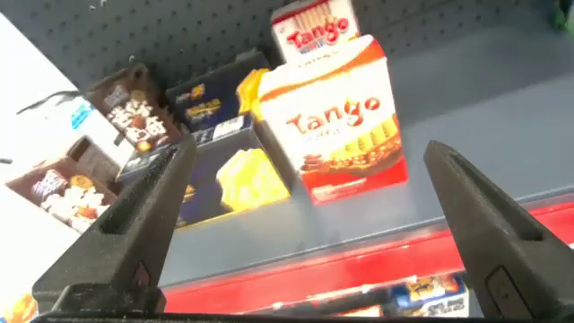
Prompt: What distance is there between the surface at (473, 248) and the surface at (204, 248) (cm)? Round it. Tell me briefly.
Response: Measured in 3D, the distance from the surface at (473, 248) to the surface at (204, 248) is 29 centimeters.

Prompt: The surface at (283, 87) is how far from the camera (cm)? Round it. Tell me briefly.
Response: The distance between the lens and the surface at (283, 87) is 22 centimeters.

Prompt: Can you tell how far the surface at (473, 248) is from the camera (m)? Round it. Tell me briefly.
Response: Seen from the camera, the surface at (473, 248) lies at a depth of 0.09 meters.

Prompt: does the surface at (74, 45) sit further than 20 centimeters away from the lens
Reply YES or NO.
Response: YES.

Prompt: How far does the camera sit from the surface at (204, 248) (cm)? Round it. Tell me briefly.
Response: Measured from the camera, the surface at (204, 248) is 33 centimeters away.

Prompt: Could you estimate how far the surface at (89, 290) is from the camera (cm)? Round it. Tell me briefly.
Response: In camera coordinates, the surface at (89, 290) has a depth of 6 centimeters.

